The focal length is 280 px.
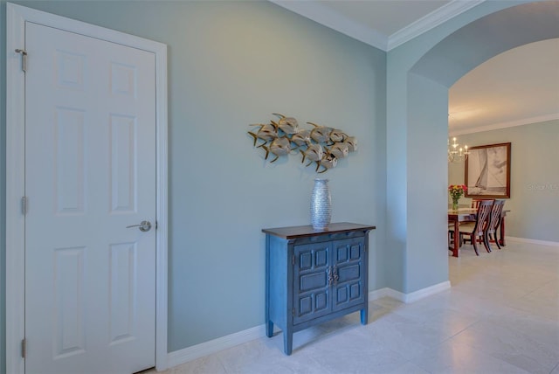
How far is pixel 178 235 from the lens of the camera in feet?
6.11

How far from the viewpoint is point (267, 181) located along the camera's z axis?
2.24 metres

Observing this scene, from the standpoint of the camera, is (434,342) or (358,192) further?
(358,192)

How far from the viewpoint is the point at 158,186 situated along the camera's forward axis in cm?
178

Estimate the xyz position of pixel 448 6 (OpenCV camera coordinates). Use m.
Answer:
(1.46, -1.56, 2.39)

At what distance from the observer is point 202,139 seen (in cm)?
194

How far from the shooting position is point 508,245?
5699 millimetres

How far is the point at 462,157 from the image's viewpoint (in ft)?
22.9

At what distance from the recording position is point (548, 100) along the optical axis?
187 inches

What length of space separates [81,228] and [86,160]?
1.28 feet

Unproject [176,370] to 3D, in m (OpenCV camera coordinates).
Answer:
(-0.66, 1.18, 1.79)

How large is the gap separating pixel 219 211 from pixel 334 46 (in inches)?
75.2

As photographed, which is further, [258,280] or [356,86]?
[356,86]

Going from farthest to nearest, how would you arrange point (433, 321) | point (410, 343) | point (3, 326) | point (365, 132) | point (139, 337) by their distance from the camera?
point (365, 132)
point (433, 321)
point (410, 343)
point (139, 337)
point (3, 326)

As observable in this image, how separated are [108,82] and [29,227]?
35.6 inches

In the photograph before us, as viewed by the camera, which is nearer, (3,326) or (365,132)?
(3,326)

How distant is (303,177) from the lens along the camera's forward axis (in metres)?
2.44

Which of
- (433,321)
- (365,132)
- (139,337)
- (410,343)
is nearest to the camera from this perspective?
(139,337)

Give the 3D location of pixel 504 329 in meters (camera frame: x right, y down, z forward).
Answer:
(1.82, 1.16, 2.24)

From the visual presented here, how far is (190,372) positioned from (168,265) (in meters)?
0.69

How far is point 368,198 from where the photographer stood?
2.90m

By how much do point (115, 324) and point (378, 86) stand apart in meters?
3.12

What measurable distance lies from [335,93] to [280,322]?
2081 mm
